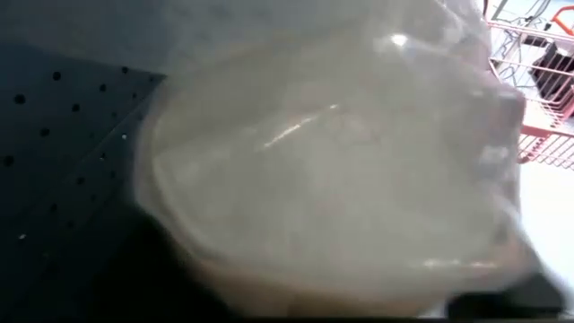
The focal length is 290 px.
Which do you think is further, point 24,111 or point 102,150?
point 102,150

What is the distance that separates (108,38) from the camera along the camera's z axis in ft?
0.727

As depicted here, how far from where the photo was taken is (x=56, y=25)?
0.607ft

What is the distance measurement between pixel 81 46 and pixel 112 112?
0.183 feet

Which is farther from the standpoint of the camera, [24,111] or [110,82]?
[110,82]

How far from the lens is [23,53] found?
0.171 meters

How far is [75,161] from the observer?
220mm

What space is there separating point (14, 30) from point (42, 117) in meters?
0.050

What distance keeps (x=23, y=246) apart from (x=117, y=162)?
0.089 metres

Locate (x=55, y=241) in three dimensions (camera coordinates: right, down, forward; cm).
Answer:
(-17.0, 5.3, 21.9)

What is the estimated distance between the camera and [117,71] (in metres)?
0.237

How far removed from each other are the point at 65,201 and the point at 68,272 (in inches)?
2.08

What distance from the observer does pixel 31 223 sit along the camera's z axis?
7.85 inches

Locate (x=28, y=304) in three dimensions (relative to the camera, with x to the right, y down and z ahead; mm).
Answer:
(-173, 90, 200)

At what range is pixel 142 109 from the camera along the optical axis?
27.6 centimetres

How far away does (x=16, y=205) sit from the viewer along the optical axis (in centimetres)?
18.7

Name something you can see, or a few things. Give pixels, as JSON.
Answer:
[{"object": "red wire cart", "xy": [543, 90]}]
